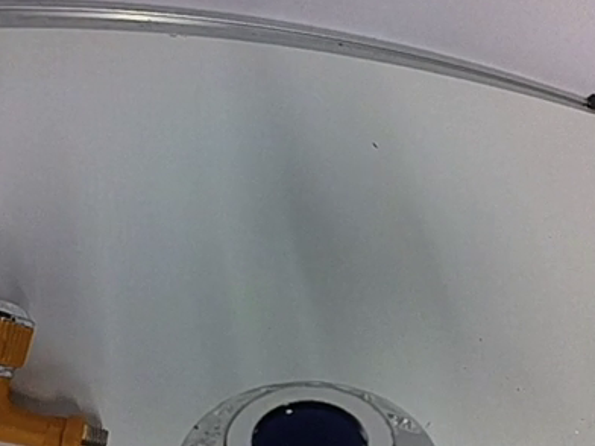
Q: Compared to the spot at column 342, row 167, how much farther from the lens is the spot at column 406, row 35?
[A] 0.120m
[B] 0.059m
A: [A]
Q: In this image, is the spot at column 277, row 279 over 0.17m away from the camera?
[A] No
[B] Yes
A: [B]
Q: Taking 0.5m as the threshold, is the spot at column 261, row 126 beyond it from the camera?
[A] Yes
[B] No
A: [B]
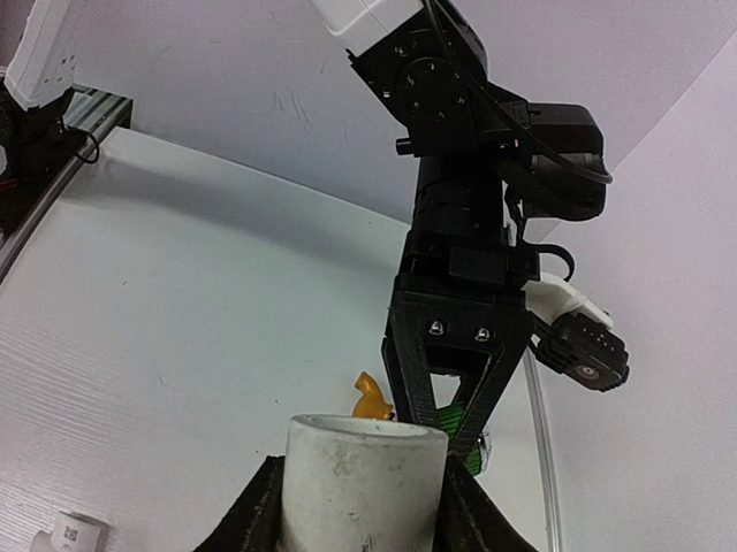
Q: Compared to the spot at column 484, row 127, how much farther from the lens is the spot at column 119, row 345?
[A] 0.098m
[B] 0.146m
[C] 0.322m
[D] 0.217m
A: [B]
Q: In this image, is the spot at column 226, row 148 over 0.3m away from the camera?
[A] No
[B] Yes
A: [B]
Q: Taking 0.7m as the threshold, is the spot at column 283, row 109 beyond it from the camera?
[A] No
[B] Yes
A: [A]
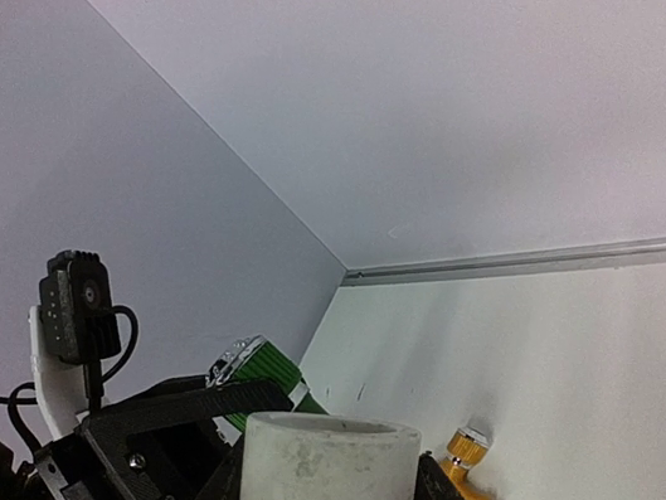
Q: Compared to the spot at column 374, row 462, how much farther from the lens is the spot at column 170, row 139?
[A] 0.068m
[B] 0.136m
[C] 0.540m
[D] 0.271m
A: [C]
Q: In this image, is the spot at column 254, row 237 over 0.3m away from the camera?
[A] No
[B] Yes
A: [B]
Q: Taking 0.5m as the threshold, is the spot at column 643, row 438 beyond it from the camera?
[A] No
[B] Yes
A: [A]
